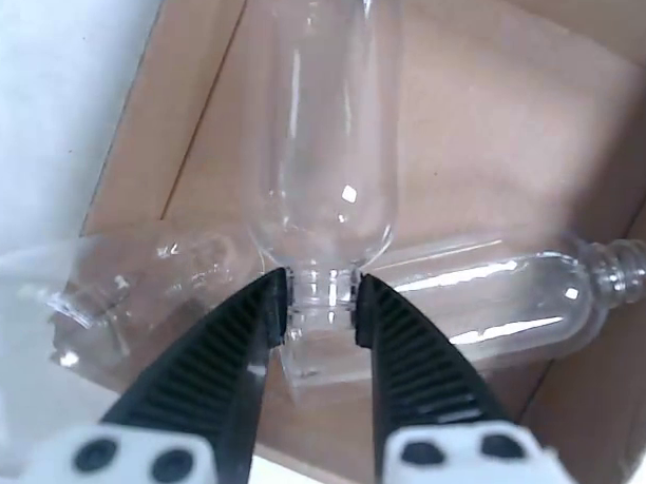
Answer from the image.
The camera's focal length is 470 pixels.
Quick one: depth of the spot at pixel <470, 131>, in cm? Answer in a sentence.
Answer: The spot at pixel <470, 131> has a depth from the camera of 16.6 centimetres.
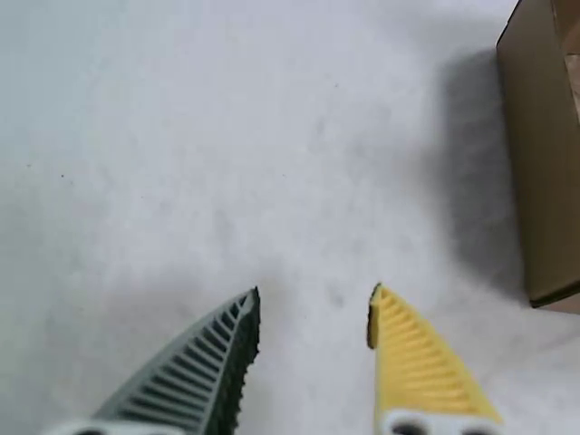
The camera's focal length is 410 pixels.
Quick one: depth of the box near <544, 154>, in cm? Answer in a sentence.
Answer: The box near <544, 154> has a depth from the camera of 17.3 centimetres.
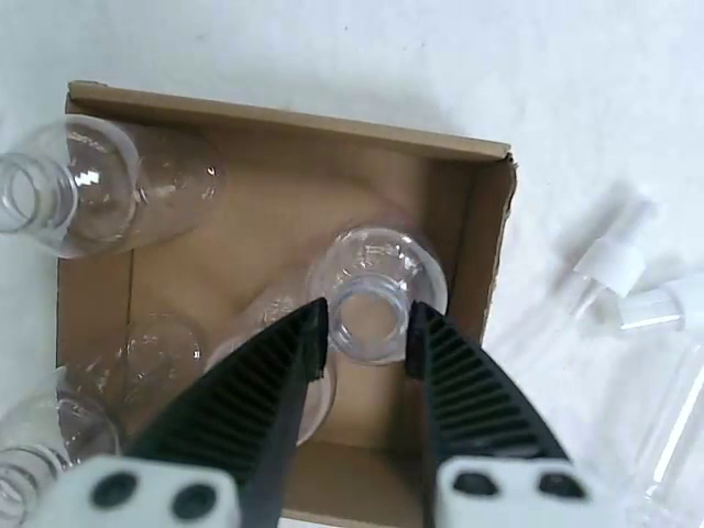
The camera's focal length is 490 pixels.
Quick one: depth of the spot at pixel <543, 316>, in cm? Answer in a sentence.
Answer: The spot at pixel <543, 316> has a depth from the camera of 23.3 centimetres.
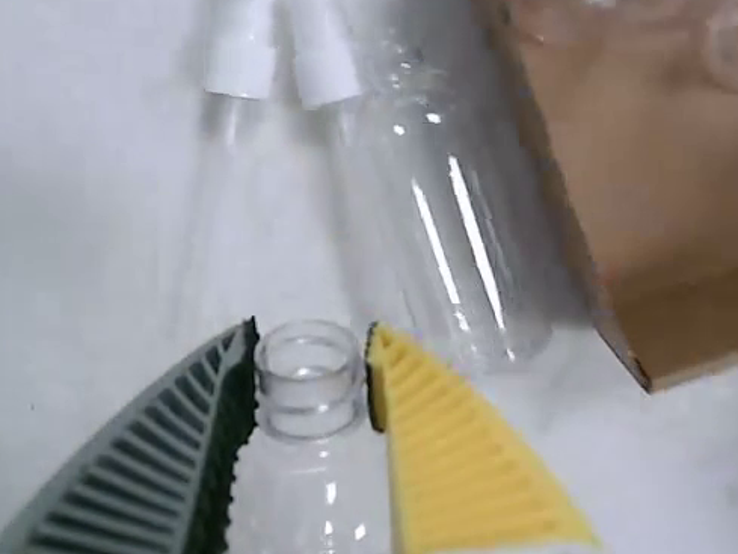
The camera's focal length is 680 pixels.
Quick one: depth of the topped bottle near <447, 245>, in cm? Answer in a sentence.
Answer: The topped bottle near <447, 245> has a depth from the camera of 24.7 centimetres.
